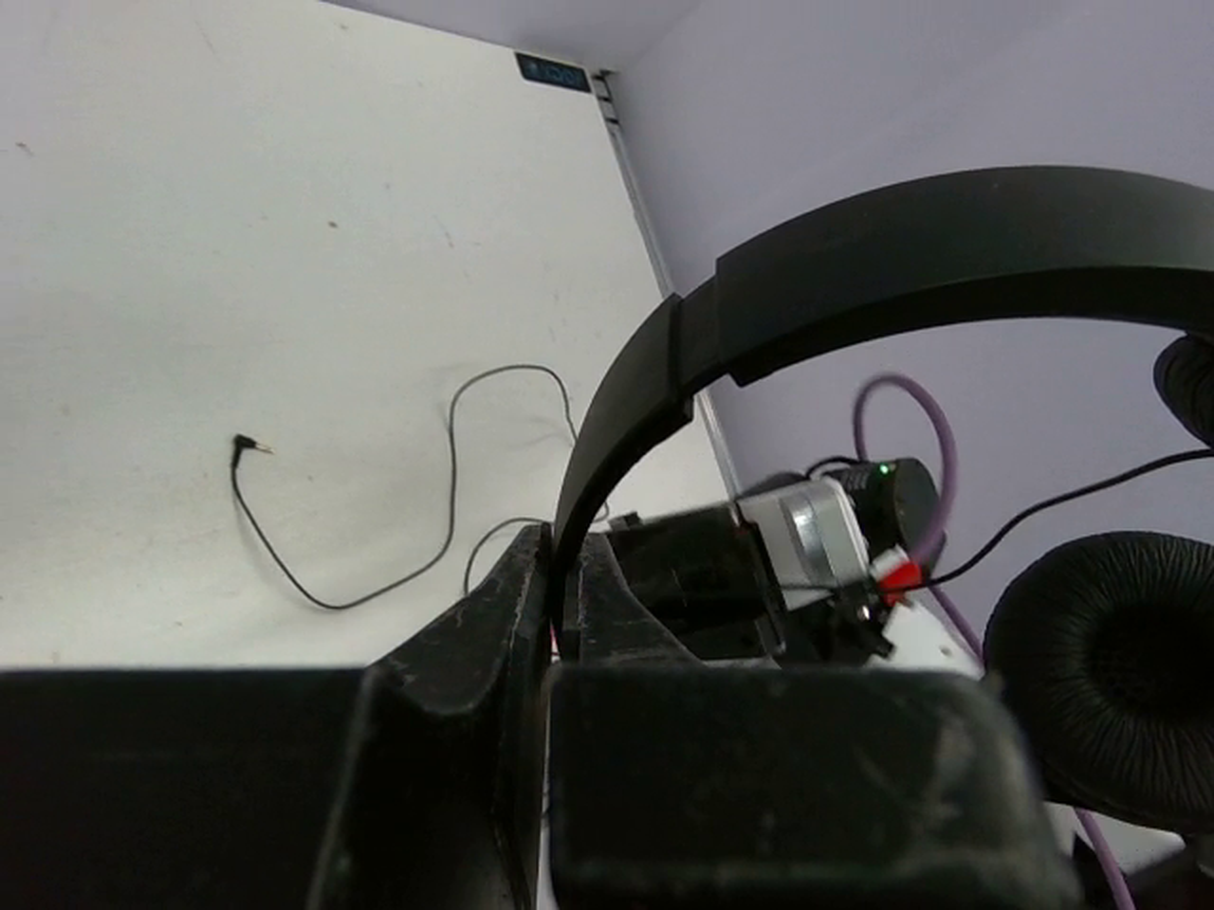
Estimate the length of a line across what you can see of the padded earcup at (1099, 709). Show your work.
True size ≈ 6.3 cm
Opposite edges: (1099, 535), (1099, 810)
Size in pixels = 810 − 535 = 275 px
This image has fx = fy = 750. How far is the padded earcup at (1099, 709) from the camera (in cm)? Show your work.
Distance = focal length × true size / size in pixels = 750 × 6.3 / 275 = 17.2 cm
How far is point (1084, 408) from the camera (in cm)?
67.0
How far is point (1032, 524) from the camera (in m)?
0.72
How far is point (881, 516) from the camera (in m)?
0.39
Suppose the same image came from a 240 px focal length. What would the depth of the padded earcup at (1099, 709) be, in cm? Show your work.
Distance = focal length × true size / size in pixels = 240 × 6.3 / 275 = 5.5 cm
